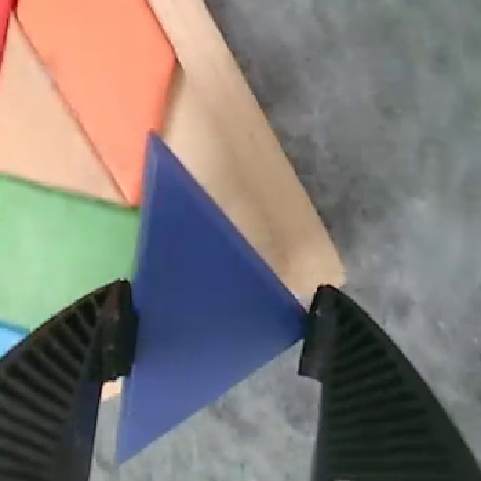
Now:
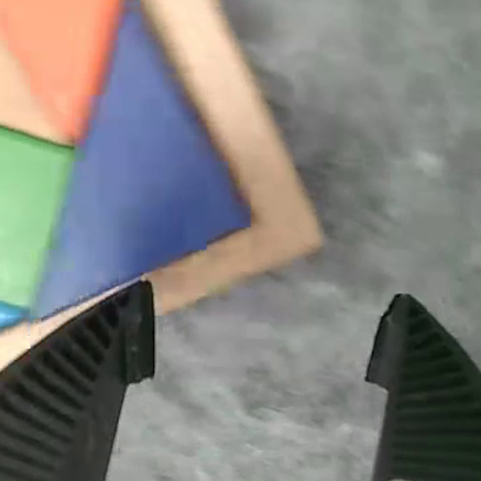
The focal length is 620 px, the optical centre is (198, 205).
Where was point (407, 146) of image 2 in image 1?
[417, 189]
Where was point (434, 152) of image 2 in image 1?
[441, 191]
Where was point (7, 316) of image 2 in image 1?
hidden
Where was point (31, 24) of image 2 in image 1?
[98, 110]
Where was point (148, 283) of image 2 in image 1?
moved
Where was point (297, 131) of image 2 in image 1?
[324, 181]
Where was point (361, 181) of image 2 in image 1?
[382, 220]
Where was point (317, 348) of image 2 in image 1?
hidden
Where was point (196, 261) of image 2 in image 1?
hidden
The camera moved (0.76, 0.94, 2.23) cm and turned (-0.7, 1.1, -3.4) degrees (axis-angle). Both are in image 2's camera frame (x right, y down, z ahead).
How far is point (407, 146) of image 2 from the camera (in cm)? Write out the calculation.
Match in image 1: (417, 189)
Lens distortion: small
Corrected for the turn = (417, 189) rotated by (0.7, -1.1, 3.4) degrees = (405, 194)
Parallax in y = 194 - 146 = 48 px
Pixels from centre = 194 - 205 = -11 px
Depth = (focal length * move down - pixels from centre * move ahead) / parallax = (620 * 0.94 - (-11) * 2.23) / 48 = (582.8 - (-24.53)) / 48 = 607.33 / 48 = 12.7 cm
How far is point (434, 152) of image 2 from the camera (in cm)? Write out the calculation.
Match in image 1: (441, 191)
Lens distortion: small
Corrected for the turn = (441, 191) rotated by (0.7, -1.1, 3.4) degrees = (428, 198)
Parallax in y = 198 - 152 = 46 px
Pixels from centre = 198 - 205 = -7 px
Depth = (focal length * move down - pixels from centre * move ahead) / parallax = (620 * 0.94 - (-7) * 2.23) / 46 = (582.8 - (-15.61)) / 46 = 598.41 / 46 = 13.0 cm
